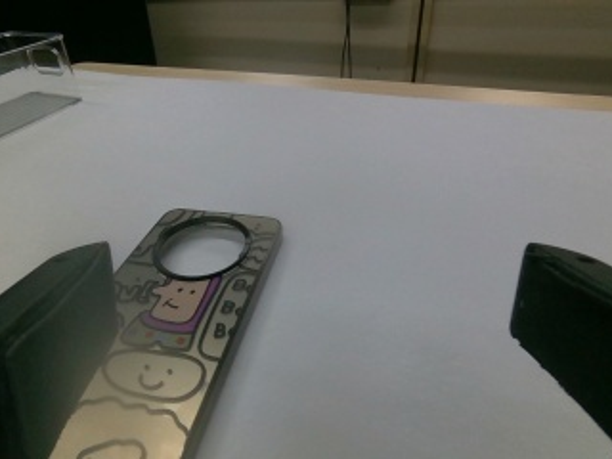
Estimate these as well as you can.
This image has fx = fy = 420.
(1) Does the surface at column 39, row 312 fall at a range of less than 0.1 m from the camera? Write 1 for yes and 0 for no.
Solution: 1
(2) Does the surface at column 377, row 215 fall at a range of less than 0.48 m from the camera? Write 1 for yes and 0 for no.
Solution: 1
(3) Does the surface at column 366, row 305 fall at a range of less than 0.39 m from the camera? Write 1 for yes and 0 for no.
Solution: 1
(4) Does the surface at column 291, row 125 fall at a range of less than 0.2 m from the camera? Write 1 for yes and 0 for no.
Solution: 0
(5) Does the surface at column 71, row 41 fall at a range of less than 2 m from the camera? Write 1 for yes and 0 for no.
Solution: 1
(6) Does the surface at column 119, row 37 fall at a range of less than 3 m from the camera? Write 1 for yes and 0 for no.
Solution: 1
